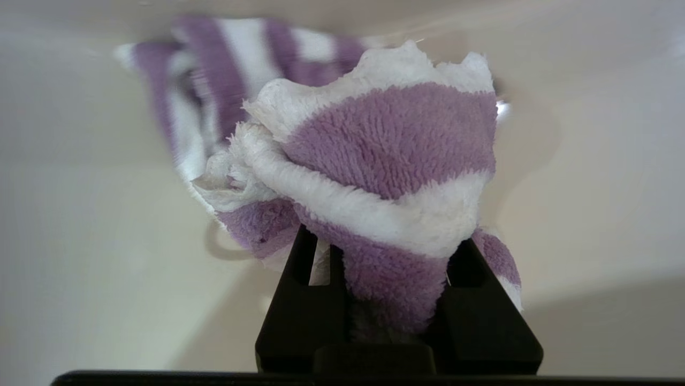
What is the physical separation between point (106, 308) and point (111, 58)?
179 millimetres

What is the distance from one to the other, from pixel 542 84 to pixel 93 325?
367 mm

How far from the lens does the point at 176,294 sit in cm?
24.7

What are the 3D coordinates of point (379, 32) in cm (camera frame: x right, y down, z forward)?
(2.8, -13.2, 27.5)

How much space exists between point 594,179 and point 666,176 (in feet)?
0.171

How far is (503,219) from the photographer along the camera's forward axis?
27.5 centimetres

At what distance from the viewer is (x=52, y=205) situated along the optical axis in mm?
216

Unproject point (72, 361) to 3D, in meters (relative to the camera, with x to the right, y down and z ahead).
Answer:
(-0.164, 0.098, 0.208)

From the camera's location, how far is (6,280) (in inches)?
7.30

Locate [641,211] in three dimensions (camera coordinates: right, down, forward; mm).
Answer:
(231, 10, 268)

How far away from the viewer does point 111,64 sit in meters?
0.255

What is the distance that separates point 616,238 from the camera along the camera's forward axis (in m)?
0.267

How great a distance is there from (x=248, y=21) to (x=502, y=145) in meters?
0.216

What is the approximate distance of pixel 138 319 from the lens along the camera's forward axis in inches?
9.20

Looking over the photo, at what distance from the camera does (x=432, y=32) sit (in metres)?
0.276

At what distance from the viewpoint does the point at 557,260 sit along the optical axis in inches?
10.53

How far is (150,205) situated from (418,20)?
25.0cm

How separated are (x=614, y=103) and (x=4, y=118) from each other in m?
0.421
